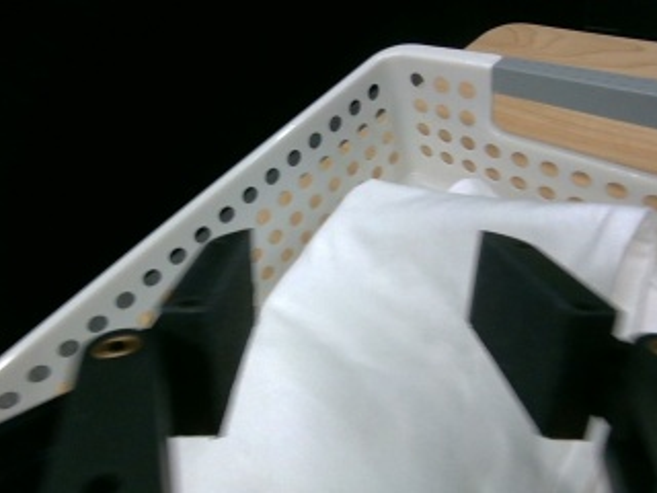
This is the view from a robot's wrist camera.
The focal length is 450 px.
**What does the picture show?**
A dark two-fingered gripper is over white cloth in a white basket with round holes, against a mostly black background.

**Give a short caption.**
Gripper over white cloth in a basket

**I need to know: is pixel column 196, row 208 nearer the camera than the cloth at column 399, row 348 is? Reply YES or NO.**
NO

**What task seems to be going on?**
The gripper seems to be handling fabric in a container.

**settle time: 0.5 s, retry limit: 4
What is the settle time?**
The settle time is 0.5 s.

